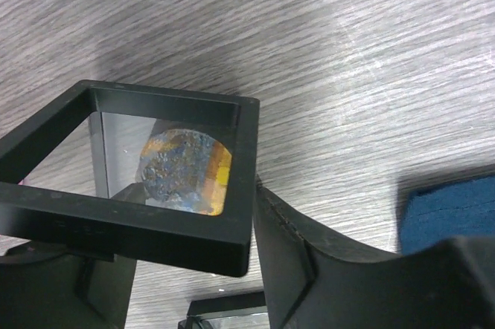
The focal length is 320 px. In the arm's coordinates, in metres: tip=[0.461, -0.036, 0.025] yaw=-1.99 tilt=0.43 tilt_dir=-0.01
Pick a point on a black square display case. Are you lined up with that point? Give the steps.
Black square display case: pixel (112, 226)
Where the gripper would land: (198, 184)
Gap right in the picture ≈ -0.004 m
Gap up in the picture ≈ 0.039 m (measured parallel to the ground, though from here the point appears below the landing spot)
Picture right, in the arm's axes = (cos(yaw), sin(yaw)) = (cos(-1.99), sin(-1.99)) = (-0.407, -0.913)
Picture up, in the arm's axes = (-sin(yaw), cos(yaw)) = (0.913, -0.407)
Move = gap right · picture right + gap up · picture up = -0.004 · (-0.407, -0.913) + 0.039 · (0.913, -0.407) = (0.037, -0.012) m
Target = tip + move = (0.461, -0.036) + (0.037, -0.012) = (0.498, -0.048) m
Length of the move = √(0.037² + (-0.012)²) = 0.039 m
Lined up (within 0.02 m)? 0.039 ≥ 0.02, so no
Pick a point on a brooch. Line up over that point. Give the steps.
Brooch: pixel (185, 168)
Where the gripper would land: (198, 184)
Gap right in the picture ≈ 0.000 m
Gap up in the picture ≈ 0.026 m
Picture right, in the arm's axes = (cos(yaw), sin(yaw)) = (cos(-1.99), sin(-1.99)) = (-0.407, -0.913)
Picture up, in the arm's axes = (-sin(yaw), cos(yaw)) = (0.913, -0.407)
Move = gap right · picture right + gap up · picture up = 0.000 · (-0.407, -0.913) + 0.026 · (0.913, -0.407) = (0.024, -0.011) m
Target = tip + move = (0.461, -0.036) + (0.024, -0.011) = (0.485, -0.047) m
Length of the move = √(0.024² + (-0.011)²) = 0.026 m
Lined up already (within 0.02 m)? 0.026 ≥ 0.02, so no
